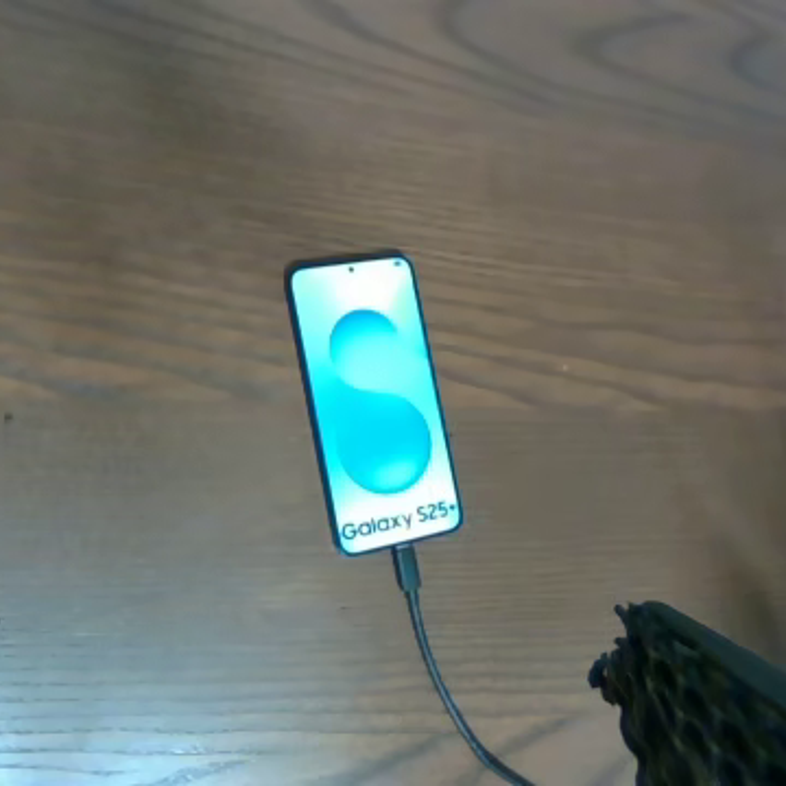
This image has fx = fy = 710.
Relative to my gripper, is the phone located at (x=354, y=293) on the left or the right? right
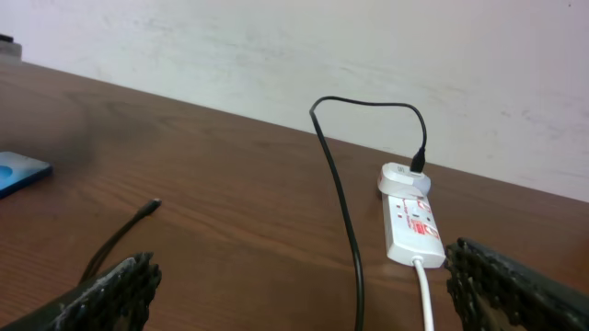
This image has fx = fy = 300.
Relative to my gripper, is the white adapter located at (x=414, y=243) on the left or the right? right
